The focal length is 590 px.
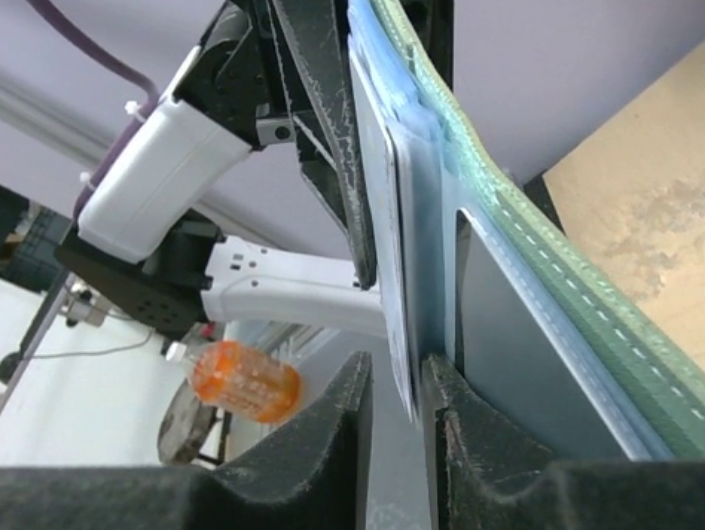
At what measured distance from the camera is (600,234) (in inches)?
23.33

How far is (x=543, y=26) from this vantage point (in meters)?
0.639

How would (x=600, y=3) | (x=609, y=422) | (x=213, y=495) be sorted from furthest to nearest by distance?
(x=600, y=3) → (x=609, y=422) → (x=213, y=495)

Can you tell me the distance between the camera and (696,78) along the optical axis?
1.913ft

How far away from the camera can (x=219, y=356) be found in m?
0.883

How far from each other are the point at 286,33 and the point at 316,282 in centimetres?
32.5

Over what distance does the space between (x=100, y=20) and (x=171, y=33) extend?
71mm

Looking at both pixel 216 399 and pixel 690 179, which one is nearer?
pixel 690 179

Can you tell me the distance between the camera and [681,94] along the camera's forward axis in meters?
0.590

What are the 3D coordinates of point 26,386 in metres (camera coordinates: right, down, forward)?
(-1.495, 0.559, 2.757)

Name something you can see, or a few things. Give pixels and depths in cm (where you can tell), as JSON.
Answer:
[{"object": "dark grey card", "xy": [509, 349]}, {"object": "green cover", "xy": [613, 334], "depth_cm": 8.5}, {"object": "pale credit card", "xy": [393, 230], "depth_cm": 13.6}]

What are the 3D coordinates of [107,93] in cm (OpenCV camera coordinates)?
(-27.6, -19.4, 69.2)

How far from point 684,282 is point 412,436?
13.44 inches

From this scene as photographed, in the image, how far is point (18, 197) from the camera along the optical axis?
1156mm

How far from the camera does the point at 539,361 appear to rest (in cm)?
10.0

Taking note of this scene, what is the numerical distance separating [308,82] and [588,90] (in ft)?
1.973

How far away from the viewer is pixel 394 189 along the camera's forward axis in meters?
0.126

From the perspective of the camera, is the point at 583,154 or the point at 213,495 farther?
the point at 583,154
